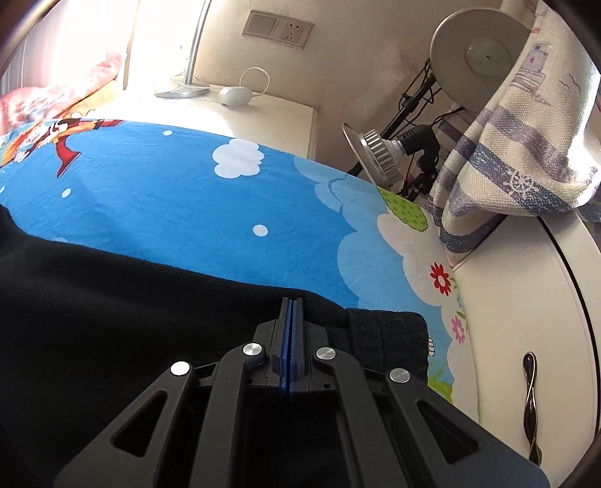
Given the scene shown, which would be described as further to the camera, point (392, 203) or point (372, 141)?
point (372, 141)

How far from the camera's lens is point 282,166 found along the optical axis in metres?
0.252

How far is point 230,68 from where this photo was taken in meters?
0.473

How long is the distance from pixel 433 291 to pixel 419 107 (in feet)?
1.529

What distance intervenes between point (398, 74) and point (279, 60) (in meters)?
0.324

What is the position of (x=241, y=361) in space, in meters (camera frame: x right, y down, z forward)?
(-0.020, 0.037, 0.069)

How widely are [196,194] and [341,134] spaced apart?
0.567 metres

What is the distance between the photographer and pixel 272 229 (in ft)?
0.625

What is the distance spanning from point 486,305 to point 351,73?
0.609 m

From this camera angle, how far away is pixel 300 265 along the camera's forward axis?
0.178 m

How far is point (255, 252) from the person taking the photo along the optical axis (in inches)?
6.74

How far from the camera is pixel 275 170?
0.799 ft

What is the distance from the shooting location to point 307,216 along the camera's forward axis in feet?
0.703

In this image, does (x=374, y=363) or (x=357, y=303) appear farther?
(x=357, y=303)

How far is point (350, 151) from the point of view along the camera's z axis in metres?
0.663

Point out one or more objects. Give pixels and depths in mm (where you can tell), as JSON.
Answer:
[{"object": "white cabinet", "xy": [526, 319]}, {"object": "ribbed waistband", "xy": [387, 334], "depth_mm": 122}, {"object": "striped towel", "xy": [518, 150]}]

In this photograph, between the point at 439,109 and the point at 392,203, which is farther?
the point at 439,109

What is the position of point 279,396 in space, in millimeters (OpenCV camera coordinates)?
(-7, 47, 63)
